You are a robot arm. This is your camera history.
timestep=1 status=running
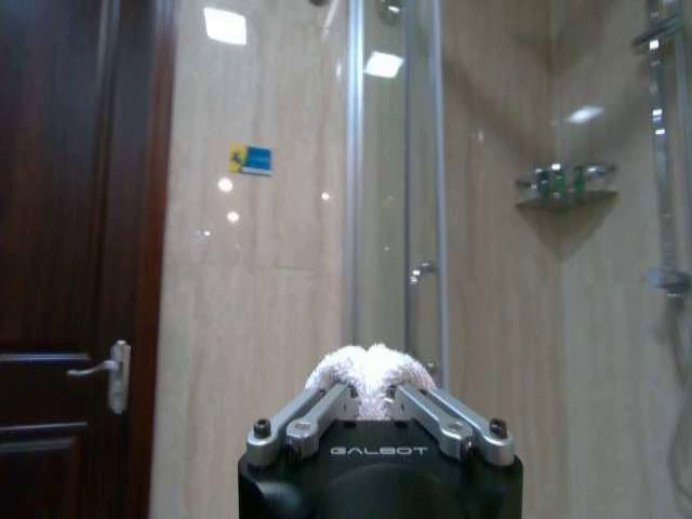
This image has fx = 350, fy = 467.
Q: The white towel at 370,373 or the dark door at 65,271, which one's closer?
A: white towel
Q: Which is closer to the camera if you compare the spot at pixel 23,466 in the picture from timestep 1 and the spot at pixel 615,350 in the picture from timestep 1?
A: spot at pixel 23,466 in the picture from timestep 1
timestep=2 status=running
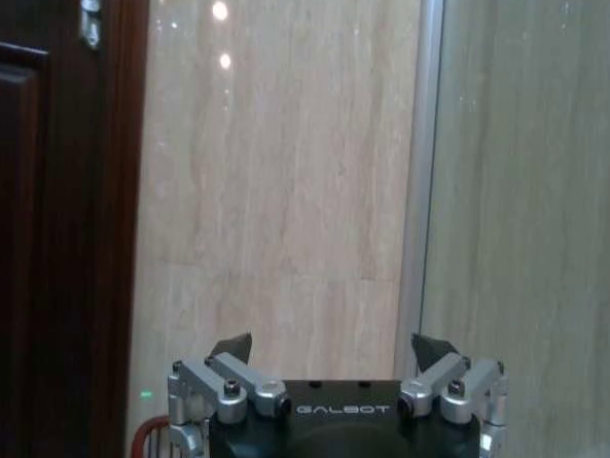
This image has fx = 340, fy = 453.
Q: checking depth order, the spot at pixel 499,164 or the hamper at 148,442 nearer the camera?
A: hamper at 148,442
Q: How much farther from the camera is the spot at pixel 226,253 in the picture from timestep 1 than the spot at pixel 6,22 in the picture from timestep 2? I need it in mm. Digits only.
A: 402
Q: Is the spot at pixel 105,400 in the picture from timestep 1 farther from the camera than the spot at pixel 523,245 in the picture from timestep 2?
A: yes
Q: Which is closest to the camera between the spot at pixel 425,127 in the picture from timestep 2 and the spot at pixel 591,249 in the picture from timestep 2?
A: spot at pixel 425,127 in the picture from timestep 2
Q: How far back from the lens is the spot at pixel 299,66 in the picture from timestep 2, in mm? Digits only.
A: 616
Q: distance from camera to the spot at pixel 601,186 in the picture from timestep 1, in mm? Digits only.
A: 1186
